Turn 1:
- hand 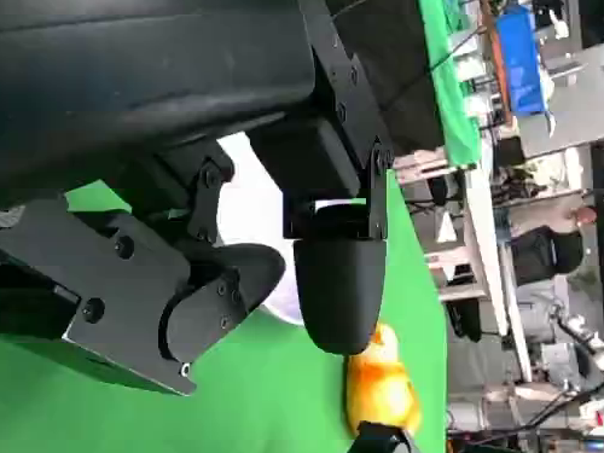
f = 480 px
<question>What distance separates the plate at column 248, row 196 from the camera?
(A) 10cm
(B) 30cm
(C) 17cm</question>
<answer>(B) 30cm</answer>
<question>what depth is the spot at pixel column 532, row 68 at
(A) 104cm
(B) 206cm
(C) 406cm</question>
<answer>(A) 104cm</answer>
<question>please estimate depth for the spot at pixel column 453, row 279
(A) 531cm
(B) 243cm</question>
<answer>(B) 243cm</answer>
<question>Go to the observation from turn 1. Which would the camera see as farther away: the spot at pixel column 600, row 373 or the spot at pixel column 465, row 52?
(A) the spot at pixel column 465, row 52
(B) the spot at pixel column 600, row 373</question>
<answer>(B) the spot at pixel column 600, row 373</answer>
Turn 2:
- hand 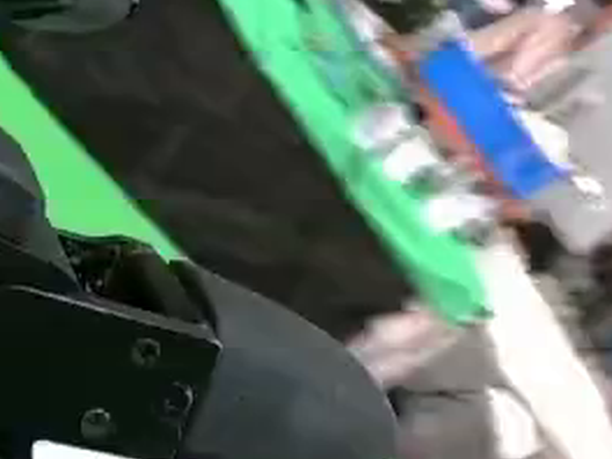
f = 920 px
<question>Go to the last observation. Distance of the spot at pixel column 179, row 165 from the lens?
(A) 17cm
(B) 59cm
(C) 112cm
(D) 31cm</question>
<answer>(C) 112cm</answer>
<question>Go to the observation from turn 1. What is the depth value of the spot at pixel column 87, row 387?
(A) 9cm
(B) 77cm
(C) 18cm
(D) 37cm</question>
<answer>(C) 18cm</answer>
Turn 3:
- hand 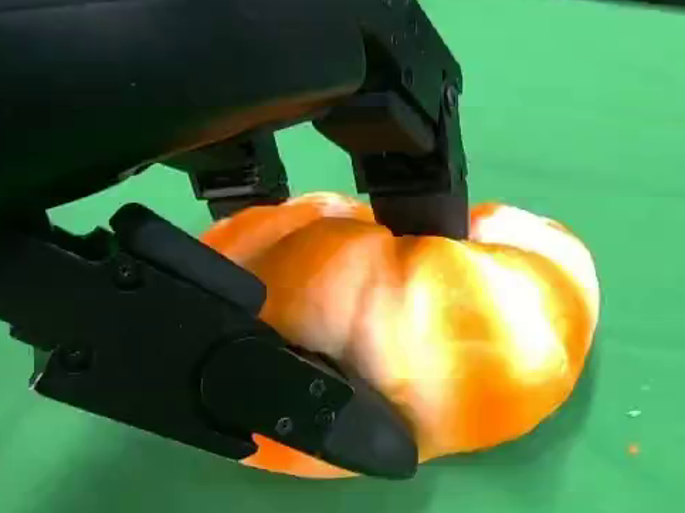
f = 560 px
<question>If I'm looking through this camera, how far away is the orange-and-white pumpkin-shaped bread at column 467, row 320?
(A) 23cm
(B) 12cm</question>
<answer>(B) 12cm</answer>
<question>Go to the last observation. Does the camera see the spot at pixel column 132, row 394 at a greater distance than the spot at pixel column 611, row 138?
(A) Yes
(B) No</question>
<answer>(B) No</answer>
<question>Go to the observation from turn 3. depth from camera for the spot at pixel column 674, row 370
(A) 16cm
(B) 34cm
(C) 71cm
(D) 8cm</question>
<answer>(A) 16cm</answer>
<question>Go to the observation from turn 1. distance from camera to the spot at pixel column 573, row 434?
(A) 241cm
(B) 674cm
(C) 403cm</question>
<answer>(A) 241cm</answer>
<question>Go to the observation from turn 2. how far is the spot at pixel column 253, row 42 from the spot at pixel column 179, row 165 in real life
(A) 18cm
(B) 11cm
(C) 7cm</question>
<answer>(A) 18cm</answer>
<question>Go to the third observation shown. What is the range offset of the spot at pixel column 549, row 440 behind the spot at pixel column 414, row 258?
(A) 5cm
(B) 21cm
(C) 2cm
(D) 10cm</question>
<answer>(C) 2cm</answer>
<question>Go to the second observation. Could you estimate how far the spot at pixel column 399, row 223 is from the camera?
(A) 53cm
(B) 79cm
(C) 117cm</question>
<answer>(C) 117cm</answer>
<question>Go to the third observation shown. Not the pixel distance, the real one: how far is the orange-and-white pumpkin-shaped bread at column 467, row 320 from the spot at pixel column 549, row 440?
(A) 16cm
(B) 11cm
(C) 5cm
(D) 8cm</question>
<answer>(C) 5cm</answer>
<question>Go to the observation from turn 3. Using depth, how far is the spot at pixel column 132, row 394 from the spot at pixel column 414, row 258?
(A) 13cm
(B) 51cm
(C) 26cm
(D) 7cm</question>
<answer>(D) 7cm</answer>
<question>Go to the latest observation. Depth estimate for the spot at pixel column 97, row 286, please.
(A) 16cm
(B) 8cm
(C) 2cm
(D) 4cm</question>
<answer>(B) 8cm</answer>
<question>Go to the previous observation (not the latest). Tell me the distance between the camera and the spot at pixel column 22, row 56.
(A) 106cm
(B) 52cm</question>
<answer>(A) 106cm</answer>
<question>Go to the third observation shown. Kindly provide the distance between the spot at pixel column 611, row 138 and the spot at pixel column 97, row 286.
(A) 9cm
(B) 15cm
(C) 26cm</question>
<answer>(C) 26cm</answer>
